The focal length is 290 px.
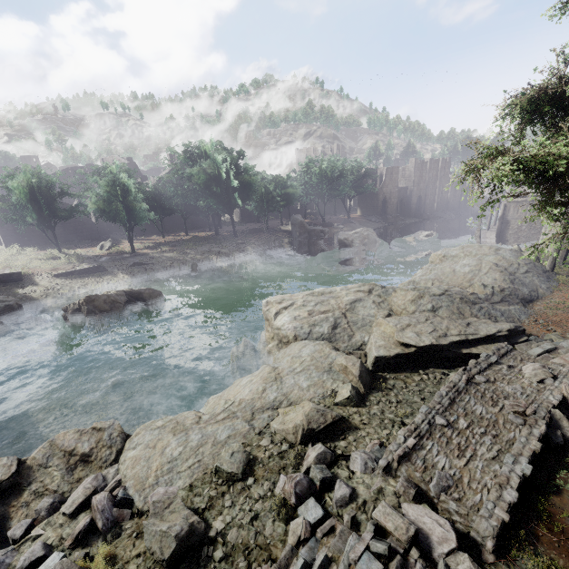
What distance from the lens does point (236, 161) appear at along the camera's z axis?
3761 cm

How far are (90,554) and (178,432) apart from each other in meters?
2.76

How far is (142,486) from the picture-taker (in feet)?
21.3

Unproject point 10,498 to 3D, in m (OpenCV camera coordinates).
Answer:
(-6.62, 5.16, 6.97)

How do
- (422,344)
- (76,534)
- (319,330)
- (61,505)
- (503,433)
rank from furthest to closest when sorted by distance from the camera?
(319,330) → (422,344) → (61,505) → (503,433) → (76,534)

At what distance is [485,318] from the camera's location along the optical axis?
12.8 meters

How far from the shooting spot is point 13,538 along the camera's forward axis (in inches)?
242

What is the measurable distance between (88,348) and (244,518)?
15665 mm

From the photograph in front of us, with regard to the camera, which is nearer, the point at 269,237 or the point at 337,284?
the point at 337,284

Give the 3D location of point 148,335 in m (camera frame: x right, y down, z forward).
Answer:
(-8.54, 3.18, 18.16)

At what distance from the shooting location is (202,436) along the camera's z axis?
7.66 m

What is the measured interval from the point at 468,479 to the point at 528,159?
834 centimetres

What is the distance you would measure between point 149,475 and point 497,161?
465 inches

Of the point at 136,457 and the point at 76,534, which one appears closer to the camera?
the point at 76,534

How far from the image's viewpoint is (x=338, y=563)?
4.29 meters

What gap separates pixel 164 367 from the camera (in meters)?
14.6

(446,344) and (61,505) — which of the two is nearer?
(61,505)

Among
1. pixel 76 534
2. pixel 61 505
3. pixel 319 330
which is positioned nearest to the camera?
pixel 76 534

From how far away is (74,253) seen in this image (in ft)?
101

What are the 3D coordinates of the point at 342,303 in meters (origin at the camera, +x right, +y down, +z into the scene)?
(2.80, 0.91, 14.01)

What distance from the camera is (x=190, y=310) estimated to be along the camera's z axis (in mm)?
21994

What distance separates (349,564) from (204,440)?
447 cm

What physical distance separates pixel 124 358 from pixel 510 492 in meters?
16.2
